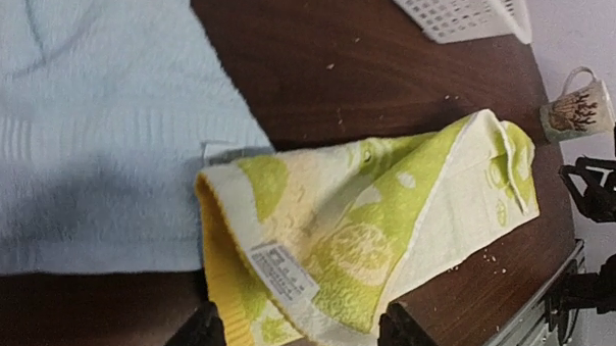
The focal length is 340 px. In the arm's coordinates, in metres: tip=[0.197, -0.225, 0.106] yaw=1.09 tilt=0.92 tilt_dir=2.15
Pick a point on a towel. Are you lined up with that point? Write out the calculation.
Towel: pixel (98, 89)
Spot straight below the gripper: (210, 292)
Gap right in the image ~ -0.069 m
Gap up in the image ~ 0.081 m
Image right, in the arm's axes = (cos(yaw), sin(yaw)) = (cos(1.09), sin(1.09)) = (0.462, 0.887)
Image up, in the arm's axes = (-sin(yaw), cos(yaw)) = (-0.887, 0.462)
Move = gap right * image right + gap up * image up = -0.069 * (0.462, 0.887) + 0.081 * (-0.887, 0.462) = (-0.104, -0.024) m
Target = tip + move = (0.197, -0.225) + (-0.104, -0.024) = (0.093, -0.249) m
Length of the move = sqrt((-0.104)**2 + (-0.024)**2) = 0.107 m
Lined up (within 0.02 m)? 0.107 >= 0.02, so no
